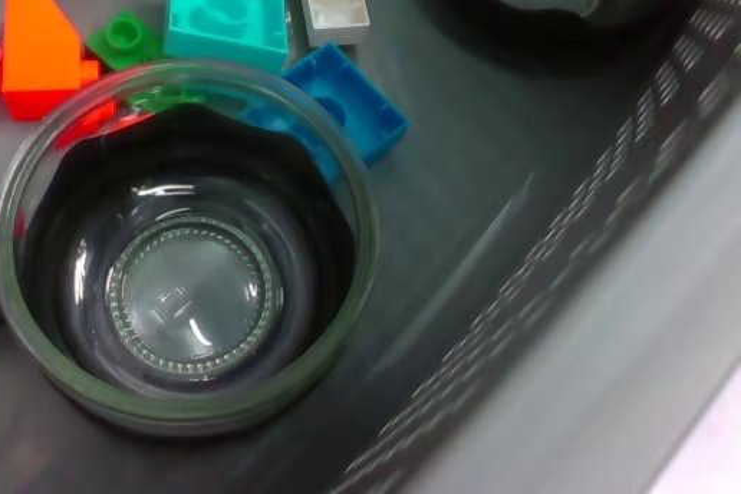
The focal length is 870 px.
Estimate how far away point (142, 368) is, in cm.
20.1
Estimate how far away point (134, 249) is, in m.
0.21
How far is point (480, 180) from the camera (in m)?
0.24
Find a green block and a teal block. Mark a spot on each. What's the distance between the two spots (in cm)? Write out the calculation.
Green block: at (127, 42), depth ≈ 23.2 cm
Teal block: at (226, 12), depth ≈ 23.6 cm
Difference in the image plane ≈ 2.7 cm
Depth difference = 23.6 - 23.2 = 0.4 cm
Distance = √(difference in the image plane² + depth difference²) = √(2.7² + 0.4²) = 2.7 cm
